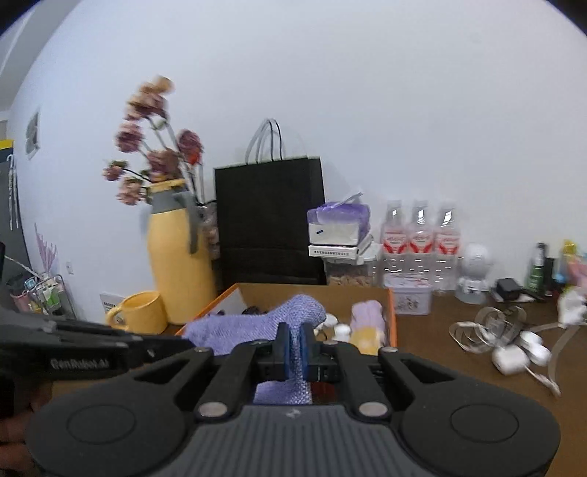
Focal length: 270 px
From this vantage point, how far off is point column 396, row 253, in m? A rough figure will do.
0.58 m or so.
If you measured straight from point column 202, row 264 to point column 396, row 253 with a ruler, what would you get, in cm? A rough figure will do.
~42 cm
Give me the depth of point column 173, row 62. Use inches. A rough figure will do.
27 in from the camera.
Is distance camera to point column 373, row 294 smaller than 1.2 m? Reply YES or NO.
YES
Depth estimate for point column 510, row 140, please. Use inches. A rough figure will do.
Roughly 18 in from the viewpoint.
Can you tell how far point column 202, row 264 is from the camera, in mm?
Its depth is about 556 mm.
